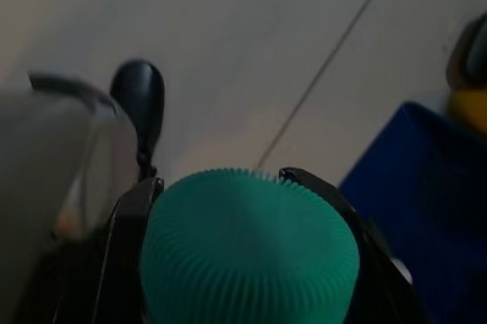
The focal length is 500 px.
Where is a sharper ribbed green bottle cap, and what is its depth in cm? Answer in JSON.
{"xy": [251, 258], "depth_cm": 6.4}
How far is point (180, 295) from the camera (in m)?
0.063
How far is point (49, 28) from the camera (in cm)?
62.4
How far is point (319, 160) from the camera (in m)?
0.656
